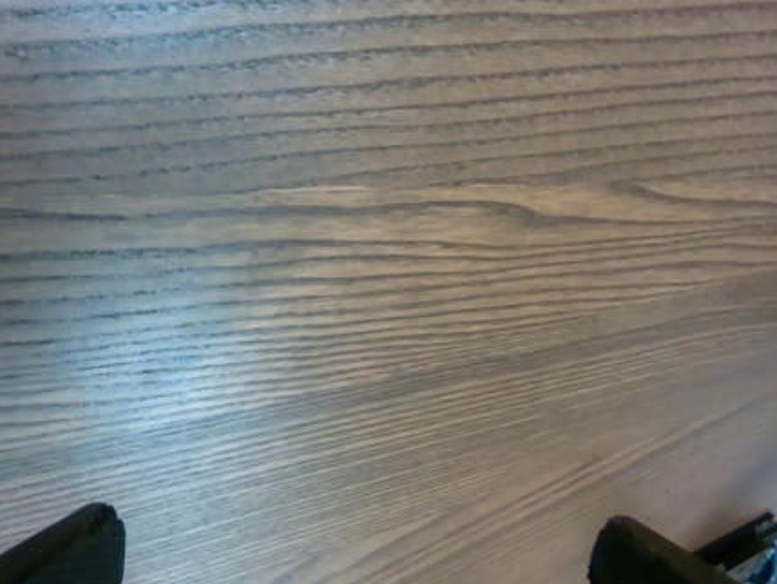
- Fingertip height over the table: 9 centimetres
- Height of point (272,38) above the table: 0 centimetres
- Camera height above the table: 14 centimetres
